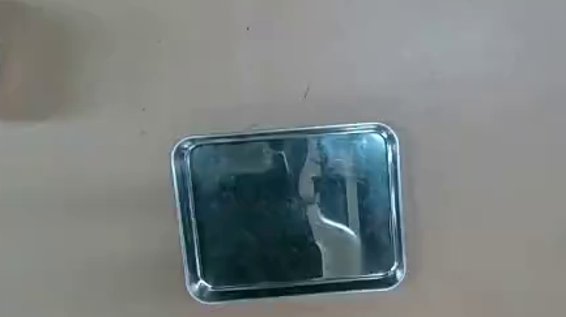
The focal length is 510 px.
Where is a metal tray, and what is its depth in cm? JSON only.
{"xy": [292, 211], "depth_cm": 61.1}
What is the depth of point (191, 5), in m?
0.583
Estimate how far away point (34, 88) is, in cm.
59.1
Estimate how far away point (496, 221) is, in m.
0.624
